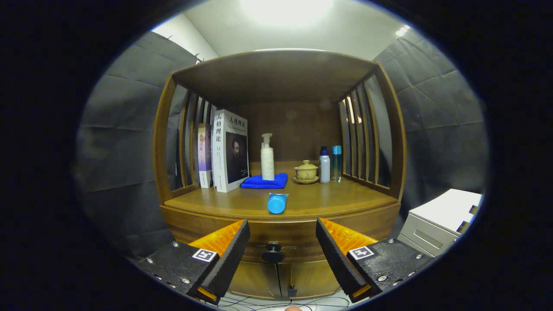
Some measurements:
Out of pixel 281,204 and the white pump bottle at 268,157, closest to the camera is pixel 281,204.
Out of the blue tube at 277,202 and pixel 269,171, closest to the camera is the blue tube at 277,202.
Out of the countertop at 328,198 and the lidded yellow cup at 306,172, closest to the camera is the countertop.
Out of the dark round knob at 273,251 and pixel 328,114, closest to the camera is the dark round knob at 273,251.
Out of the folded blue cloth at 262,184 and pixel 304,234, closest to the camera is pixel 304,234.
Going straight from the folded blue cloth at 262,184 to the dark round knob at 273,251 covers 254 mm.
